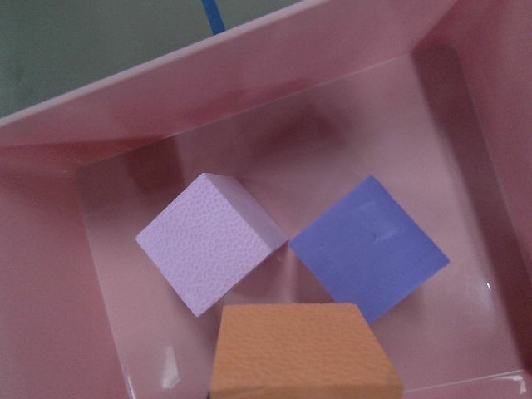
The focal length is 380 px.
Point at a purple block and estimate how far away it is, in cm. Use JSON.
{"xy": [213, 233], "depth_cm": 22.4}
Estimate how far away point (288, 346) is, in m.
0.12
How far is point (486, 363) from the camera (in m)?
0.25
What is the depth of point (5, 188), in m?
0.26
